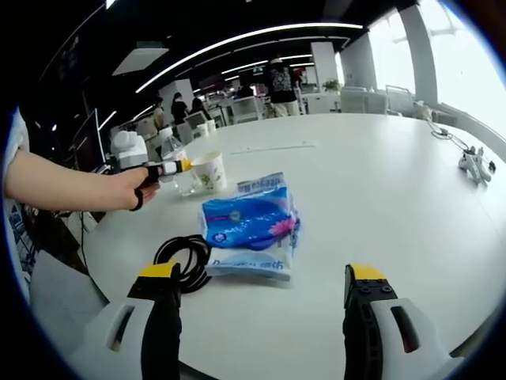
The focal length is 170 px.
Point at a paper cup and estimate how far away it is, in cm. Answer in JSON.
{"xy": [208, 165], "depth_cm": 33.4}
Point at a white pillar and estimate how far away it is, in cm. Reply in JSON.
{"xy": [326, 62], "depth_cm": 383.6}
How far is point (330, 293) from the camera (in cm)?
14.9
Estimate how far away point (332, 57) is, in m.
3.664
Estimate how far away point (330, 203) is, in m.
0.271
